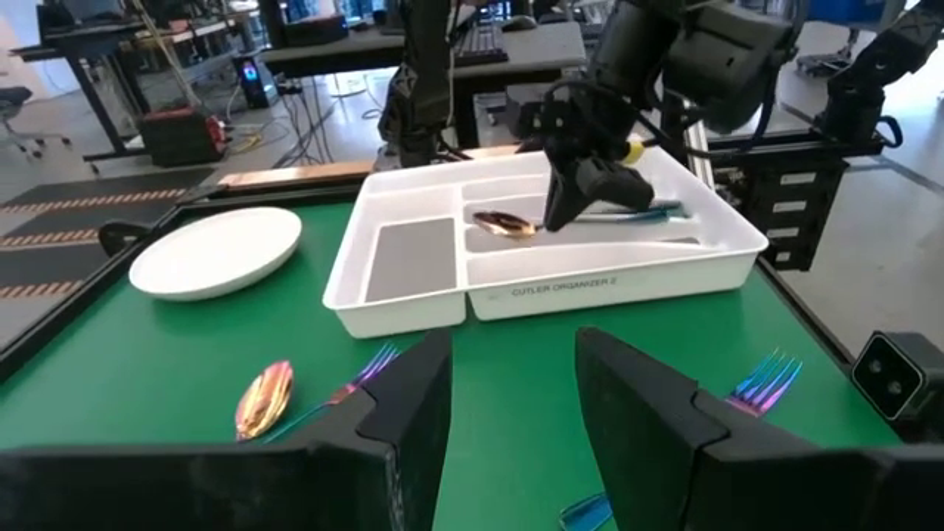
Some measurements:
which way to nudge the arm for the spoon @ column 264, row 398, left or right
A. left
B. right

A

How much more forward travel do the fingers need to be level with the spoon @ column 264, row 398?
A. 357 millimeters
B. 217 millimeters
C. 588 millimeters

B

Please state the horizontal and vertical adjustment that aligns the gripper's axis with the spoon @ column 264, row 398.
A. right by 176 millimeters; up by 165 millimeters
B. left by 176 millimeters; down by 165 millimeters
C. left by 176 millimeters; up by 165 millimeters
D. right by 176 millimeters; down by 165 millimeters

B

